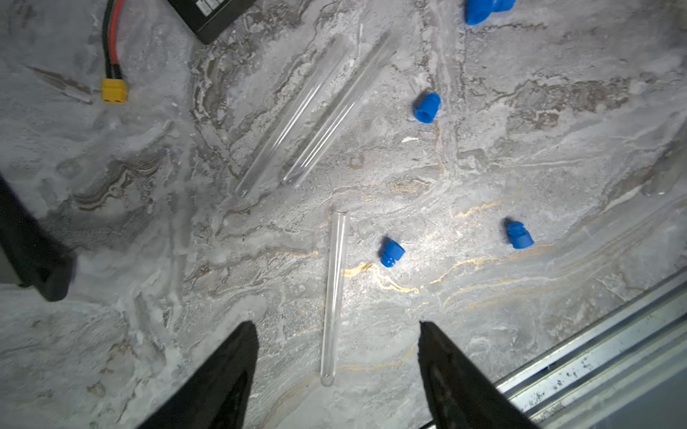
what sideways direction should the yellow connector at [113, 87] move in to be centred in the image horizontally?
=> right
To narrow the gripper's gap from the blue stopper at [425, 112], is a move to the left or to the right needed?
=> right
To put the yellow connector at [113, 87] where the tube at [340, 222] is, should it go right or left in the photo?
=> right
